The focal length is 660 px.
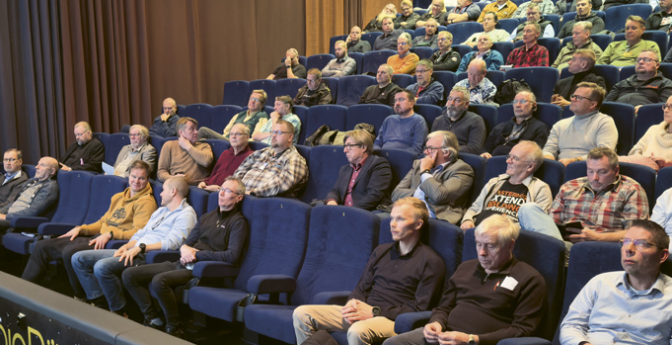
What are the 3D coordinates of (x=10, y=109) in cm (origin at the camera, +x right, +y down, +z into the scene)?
(-297, -58, 585)

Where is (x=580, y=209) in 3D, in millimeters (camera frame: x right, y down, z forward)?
(1058, 158, 2927)

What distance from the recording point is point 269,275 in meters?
2.94

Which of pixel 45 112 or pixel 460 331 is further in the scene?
pixel 45 112

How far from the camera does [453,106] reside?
4130mm

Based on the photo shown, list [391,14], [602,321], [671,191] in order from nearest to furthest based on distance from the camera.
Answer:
[602,321]
[671,191]
[391,14]

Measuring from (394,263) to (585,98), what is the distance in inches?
63.2

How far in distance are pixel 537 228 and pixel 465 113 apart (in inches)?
59.9

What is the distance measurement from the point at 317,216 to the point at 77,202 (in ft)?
7.08

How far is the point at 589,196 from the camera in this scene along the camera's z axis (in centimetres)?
292

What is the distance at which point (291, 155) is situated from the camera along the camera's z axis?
4.04 metres

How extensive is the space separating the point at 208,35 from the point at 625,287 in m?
6.31

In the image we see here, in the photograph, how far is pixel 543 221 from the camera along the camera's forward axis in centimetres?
276

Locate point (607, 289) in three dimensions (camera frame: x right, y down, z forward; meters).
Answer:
(0.88, 0.38, 2.20)

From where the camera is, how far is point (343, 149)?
156 inches

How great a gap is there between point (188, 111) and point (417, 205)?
399cm

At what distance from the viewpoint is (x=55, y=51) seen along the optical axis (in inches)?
243

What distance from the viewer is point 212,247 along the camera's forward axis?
343 centimetres

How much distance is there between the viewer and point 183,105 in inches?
277

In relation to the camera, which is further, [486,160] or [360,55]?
[360,55]

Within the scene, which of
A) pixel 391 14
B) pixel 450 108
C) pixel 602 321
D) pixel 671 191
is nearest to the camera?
pixel 602 321

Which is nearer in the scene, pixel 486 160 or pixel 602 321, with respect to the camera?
pixel 602 321

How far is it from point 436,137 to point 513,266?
1169mm
